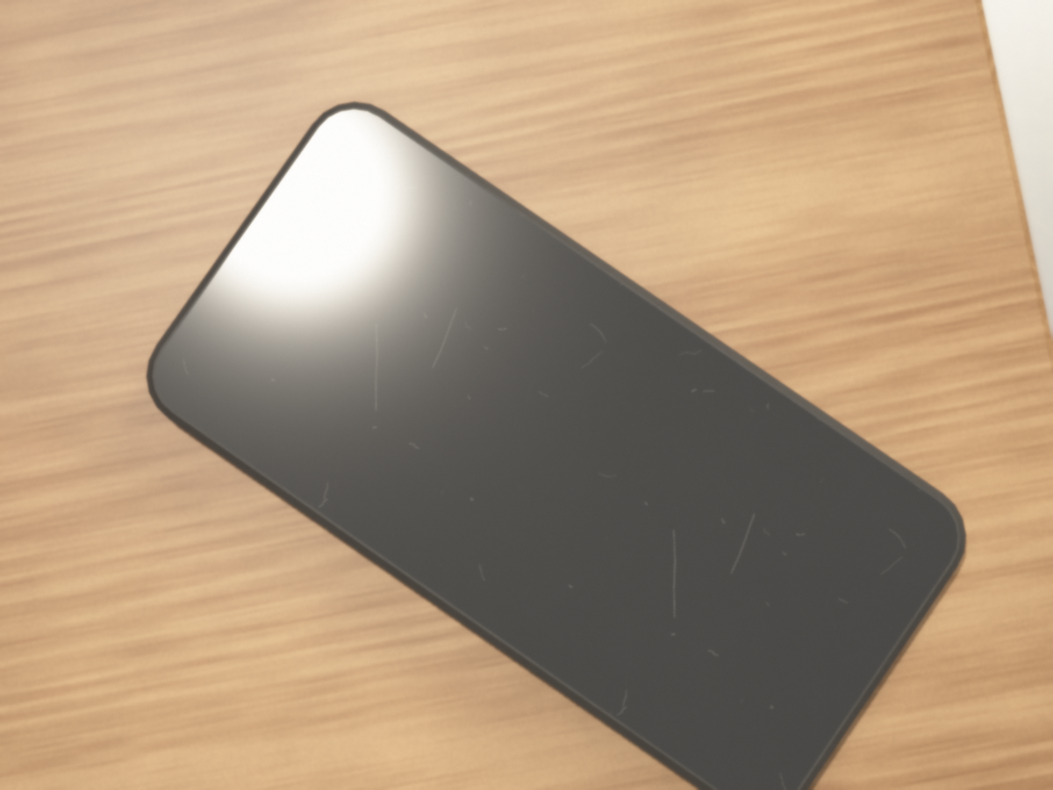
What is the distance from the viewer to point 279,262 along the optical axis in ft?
1.22

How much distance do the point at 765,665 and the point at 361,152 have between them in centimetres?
12.5

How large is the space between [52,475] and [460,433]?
0.08m

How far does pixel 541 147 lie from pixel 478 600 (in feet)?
0.29

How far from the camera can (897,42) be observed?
0.38 meters

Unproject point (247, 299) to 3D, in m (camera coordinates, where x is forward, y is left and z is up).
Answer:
(0.372, 0.053, 0.018)

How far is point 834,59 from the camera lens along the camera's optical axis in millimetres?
383

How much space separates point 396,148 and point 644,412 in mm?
70

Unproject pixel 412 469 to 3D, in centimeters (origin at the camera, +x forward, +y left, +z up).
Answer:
(37.0, 2.2, -1.4)

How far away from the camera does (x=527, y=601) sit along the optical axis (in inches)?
14.49

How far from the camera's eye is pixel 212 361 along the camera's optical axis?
1.218 ft

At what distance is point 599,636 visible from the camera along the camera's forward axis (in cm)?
36.8

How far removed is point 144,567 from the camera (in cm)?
37.7

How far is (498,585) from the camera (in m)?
0.37
